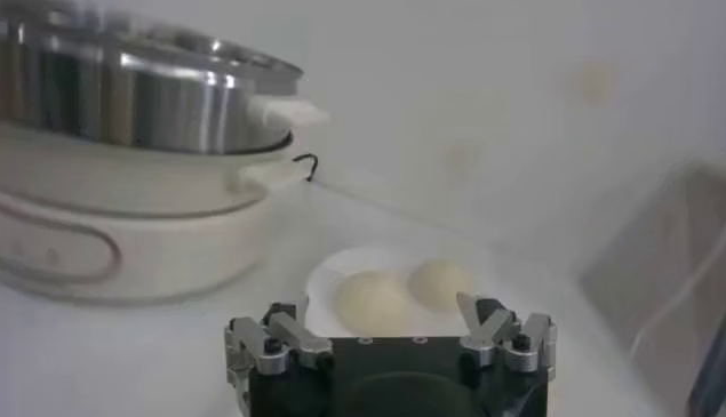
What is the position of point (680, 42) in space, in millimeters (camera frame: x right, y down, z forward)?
(421, -219, 495)

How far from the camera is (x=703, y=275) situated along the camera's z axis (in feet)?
1.786

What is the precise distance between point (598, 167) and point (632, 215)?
3.54 inches

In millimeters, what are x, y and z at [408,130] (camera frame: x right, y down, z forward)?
(79, -133, 649)

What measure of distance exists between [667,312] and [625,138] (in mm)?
281

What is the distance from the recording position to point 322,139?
708mm

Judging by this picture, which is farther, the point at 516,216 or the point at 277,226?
the point at 516,216

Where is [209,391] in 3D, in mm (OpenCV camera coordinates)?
(-115, 137, 278)

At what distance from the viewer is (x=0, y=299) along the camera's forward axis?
0.837 ft

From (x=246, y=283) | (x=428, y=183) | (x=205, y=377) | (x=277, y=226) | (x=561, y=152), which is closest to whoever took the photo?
(x=205, y=377)

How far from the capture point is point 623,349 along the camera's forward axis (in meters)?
0.601

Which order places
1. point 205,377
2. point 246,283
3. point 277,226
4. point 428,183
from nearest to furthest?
1. point 205,377
2. point 246,283
3. point 277,226
4. point 428,183

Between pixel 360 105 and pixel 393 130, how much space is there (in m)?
0.075

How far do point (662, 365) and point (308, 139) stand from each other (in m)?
0.690

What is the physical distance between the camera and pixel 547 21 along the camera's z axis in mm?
541

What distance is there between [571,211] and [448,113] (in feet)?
0.819

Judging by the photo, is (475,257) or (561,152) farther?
(475,257)

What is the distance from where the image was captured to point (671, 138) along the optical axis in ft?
1.713

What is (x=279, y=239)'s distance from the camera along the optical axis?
18.51 inches

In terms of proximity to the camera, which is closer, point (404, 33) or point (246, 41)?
point (404, 33)

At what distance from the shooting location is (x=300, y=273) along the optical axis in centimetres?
43.5

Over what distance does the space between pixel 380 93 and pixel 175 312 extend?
0.479 m

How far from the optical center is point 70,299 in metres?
0.279
